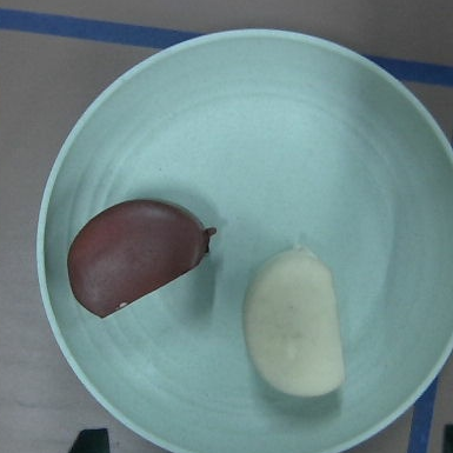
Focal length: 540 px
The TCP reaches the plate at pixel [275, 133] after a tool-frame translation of 1.0 cm to the right, 10.0 cm up and 11.6 cm forward.
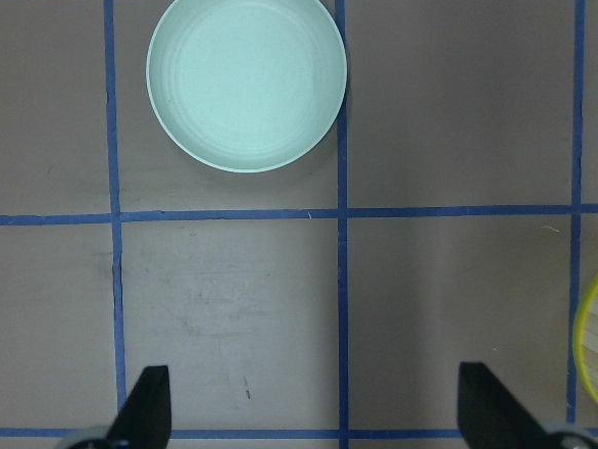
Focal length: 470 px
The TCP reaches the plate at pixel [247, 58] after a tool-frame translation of 4.0 cm to the left, 17.4 cm up and 34.9 cm forward.
